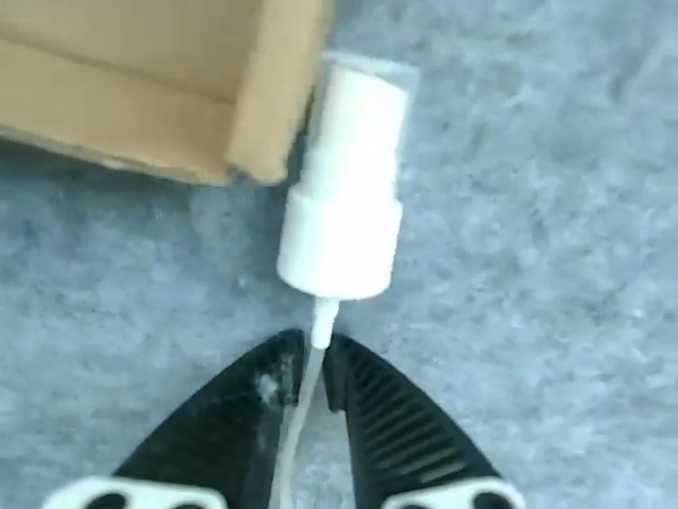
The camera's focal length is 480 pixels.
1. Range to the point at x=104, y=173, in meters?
Roughly 0.100m
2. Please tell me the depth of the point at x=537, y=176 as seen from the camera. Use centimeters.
Roughly 9.7cm
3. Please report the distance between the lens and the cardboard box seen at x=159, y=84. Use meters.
Roughly 0.089m
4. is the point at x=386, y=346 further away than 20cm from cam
No
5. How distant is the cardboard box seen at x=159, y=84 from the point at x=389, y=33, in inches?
Roughly 1.7in
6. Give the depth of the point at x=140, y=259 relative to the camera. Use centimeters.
Roughly 10.7cm
